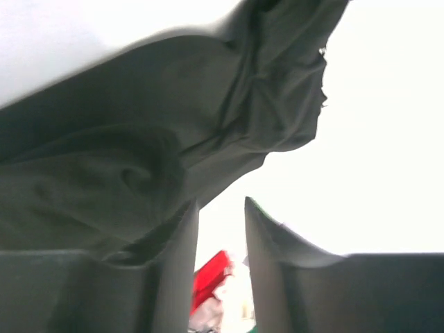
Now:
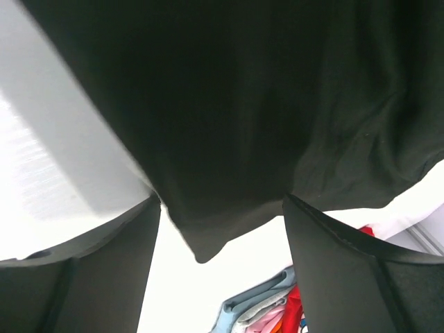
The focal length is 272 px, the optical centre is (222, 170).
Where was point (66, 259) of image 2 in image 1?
on the gripper
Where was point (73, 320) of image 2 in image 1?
on the gripper
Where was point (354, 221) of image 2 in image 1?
[203, 252]
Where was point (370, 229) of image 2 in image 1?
[224, 251]
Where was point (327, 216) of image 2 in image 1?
on the gripper
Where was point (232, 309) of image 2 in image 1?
out of view
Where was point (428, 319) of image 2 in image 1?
on the gripper
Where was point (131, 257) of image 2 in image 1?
on the gripper
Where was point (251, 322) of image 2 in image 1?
out of view
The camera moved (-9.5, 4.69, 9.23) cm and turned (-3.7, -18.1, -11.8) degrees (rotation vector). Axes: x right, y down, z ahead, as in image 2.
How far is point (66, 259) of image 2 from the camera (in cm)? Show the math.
Match in image 1: it moves with the camera, so can't triangulate
Depth ~ 6.8 cm
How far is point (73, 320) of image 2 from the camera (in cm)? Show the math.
Match in image 1: it moves with the camera, so can't triangulate
Depth ~ 6.9 cm
